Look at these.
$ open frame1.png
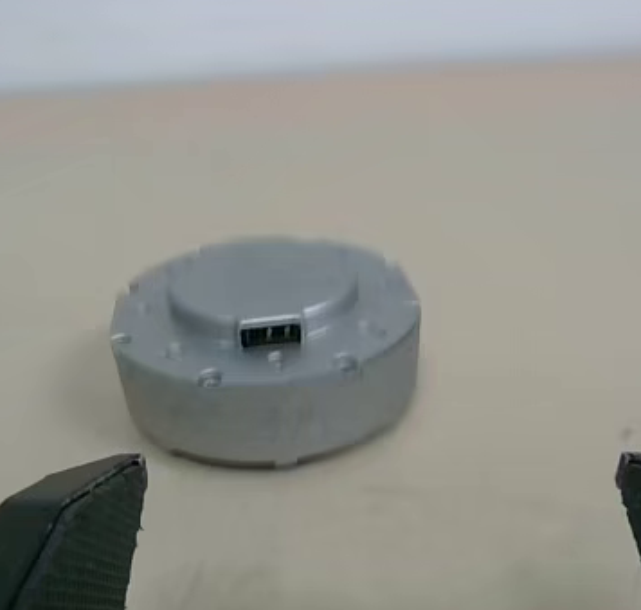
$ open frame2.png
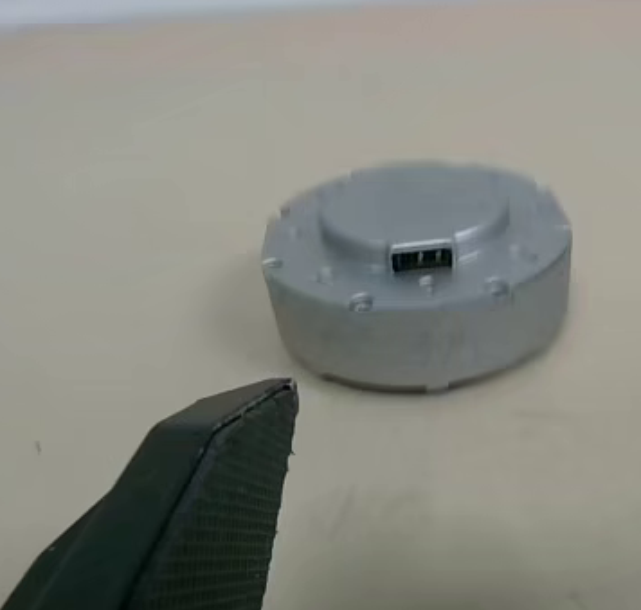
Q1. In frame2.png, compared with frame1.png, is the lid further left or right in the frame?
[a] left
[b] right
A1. [b]

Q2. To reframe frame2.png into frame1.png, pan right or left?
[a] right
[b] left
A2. [a]

